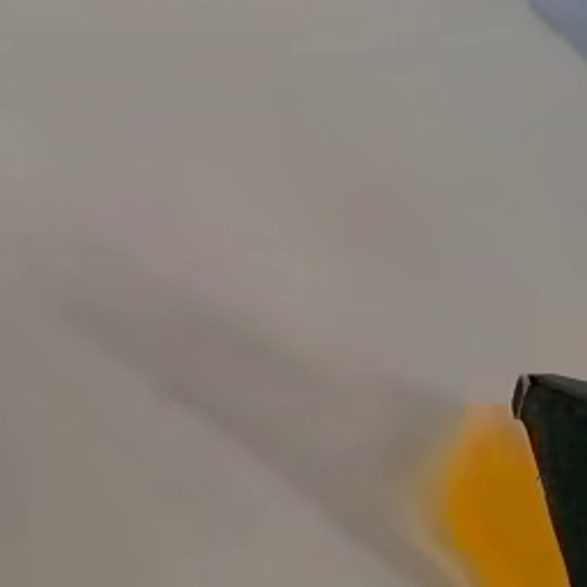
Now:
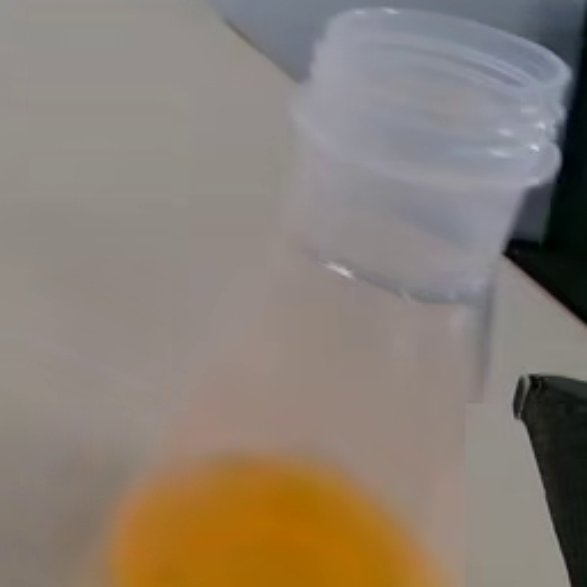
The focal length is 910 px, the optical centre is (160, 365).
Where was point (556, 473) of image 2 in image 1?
on the gripper
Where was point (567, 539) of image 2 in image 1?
on the gripper
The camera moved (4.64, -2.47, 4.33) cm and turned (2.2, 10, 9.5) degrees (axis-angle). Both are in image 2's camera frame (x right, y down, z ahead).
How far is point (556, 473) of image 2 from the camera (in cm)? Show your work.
Match in image 1: it moves with the camera, so can't triangulate
Estimated depth ≈ 9.4 cm
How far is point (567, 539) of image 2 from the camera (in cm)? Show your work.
Match in image 1: it moves with the camera, so can't triangulate
Estimated depth ≈ 9.2 cm
